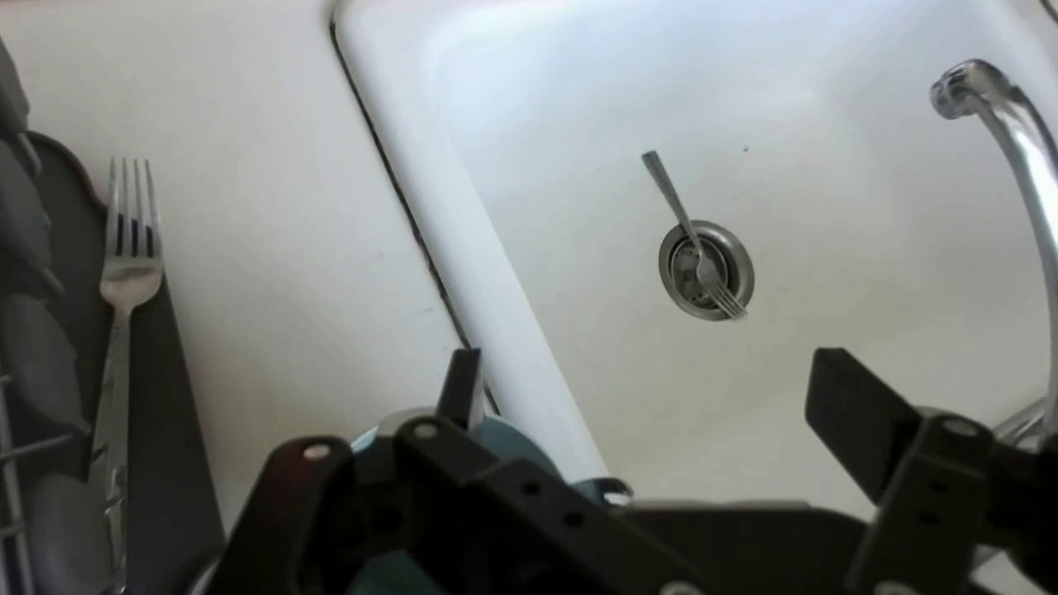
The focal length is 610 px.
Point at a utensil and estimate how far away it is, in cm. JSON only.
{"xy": [714, 287], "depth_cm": 63.9}
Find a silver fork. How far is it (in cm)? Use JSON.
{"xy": [130, 283], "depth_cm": 29.7}
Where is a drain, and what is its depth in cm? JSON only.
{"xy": [725, 250], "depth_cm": 65.7}
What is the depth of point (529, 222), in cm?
58.5
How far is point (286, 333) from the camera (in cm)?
33.0
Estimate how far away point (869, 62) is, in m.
0.67
